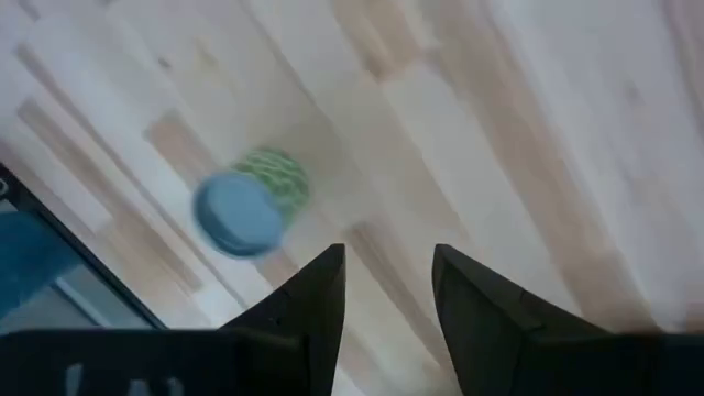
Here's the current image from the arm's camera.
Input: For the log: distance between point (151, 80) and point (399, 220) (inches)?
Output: ~8.5 in
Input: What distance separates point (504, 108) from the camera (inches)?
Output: ~9.1 in
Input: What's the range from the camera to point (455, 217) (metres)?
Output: ~0.269 m
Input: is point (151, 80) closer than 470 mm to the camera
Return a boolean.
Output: true
